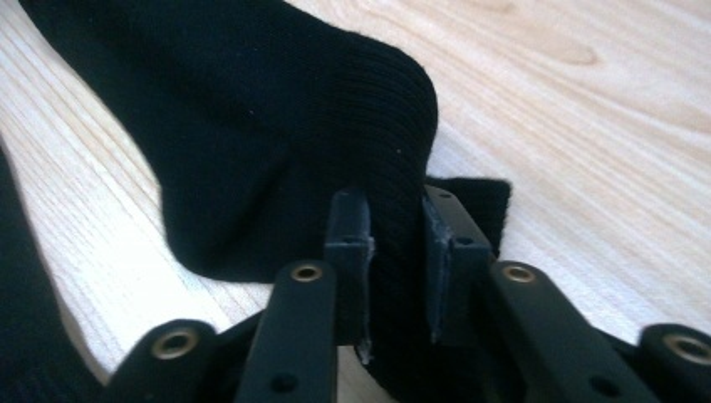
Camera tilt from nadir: 23°
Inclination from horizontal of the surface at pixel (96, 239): 0°
